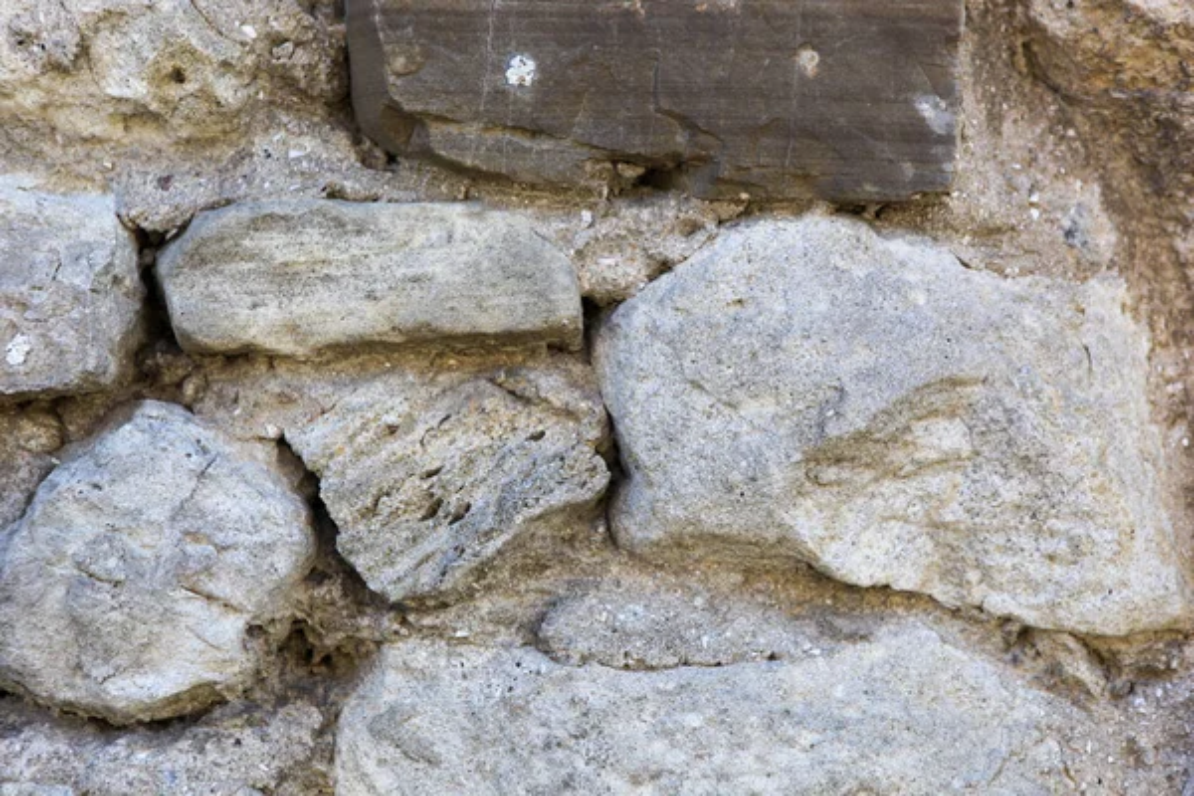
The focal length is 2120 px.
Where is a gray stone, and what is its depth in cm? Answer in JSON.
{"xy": [365, 277], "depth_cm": 109.8}
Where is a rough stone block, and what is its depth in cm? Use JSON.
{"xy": [701, 727], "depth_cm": 108.6}
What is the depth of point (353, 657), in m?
1.13
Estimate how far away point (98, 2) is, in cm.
109.2
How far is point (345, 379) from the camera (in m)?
1.12
